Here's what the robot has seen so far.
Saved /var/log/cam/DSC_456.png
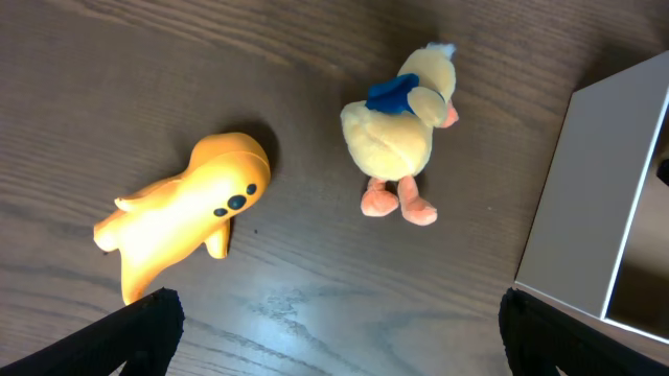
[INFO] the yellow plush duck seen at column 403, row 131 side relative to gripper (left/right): right
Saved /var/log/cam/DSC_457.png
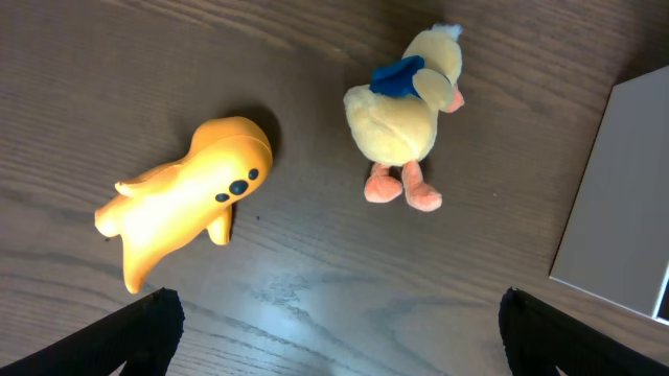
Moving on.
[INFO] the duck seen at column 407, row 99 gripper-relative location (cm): right by 5.2, up by 2.1 and forward by 18.0
